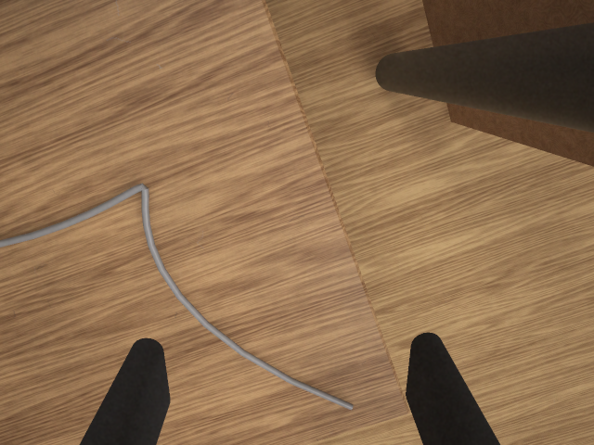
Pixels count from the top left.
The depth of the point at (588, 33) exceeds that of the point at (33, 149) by 9.3 cm.
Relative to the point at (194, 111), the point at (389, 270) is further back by 101.1 cm.
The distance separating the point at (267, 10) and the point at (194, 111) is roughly 6.6 cm.
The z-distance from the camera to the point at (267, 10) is 22.3 cm.
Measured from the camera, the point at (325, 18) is 101.7 cm away.
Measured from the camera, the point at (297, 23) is 101.9 cm away.
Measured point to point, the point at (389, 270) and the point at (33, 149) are 110.5 cm apart.
